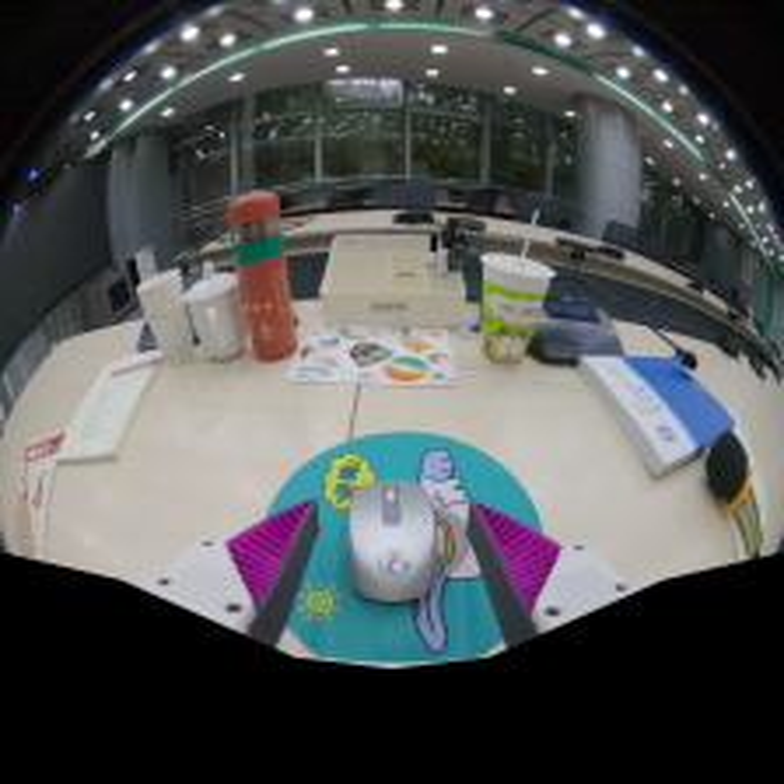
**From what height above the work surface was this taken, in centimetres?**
21.8 cm

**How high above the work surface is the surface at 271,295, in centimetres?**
9.5 cm

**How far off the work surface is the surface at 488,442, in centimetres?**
0.0 cm

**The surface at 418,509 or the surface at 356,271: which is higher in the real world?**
The surface at 356,271

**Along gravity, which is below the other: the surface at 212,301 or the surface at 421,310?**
The surface at 421,310

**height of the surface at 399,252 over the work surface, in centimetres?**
9.9 cm

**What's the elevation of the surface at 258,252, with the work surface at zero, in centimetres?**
15.1 cm

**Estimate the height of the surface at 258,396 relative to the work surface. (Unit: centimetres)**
0.0 cm

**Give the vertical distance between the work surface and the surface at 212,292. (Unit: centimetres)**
11.0 cm

